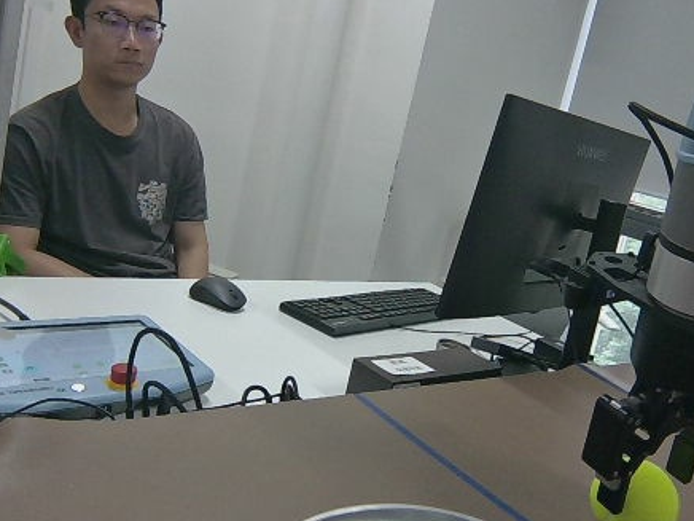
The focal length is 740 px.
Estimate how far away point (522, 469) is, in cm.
69.5
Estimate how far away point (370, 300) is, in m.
1.455
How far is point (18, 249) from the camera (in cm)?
142.6
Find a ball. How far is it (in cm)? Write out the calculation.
Pixel: (647, 518)
Endpoints: (597, 520), (677, 491)
Size in pixels = √((677 − 597)² + (520 − 491)²) = 85 px
Physical size ≈ 6.6 cm
Distance from the camera = focal length × physical size / size in pixels = 740 × 6.6 / 85 = 57.5 cm
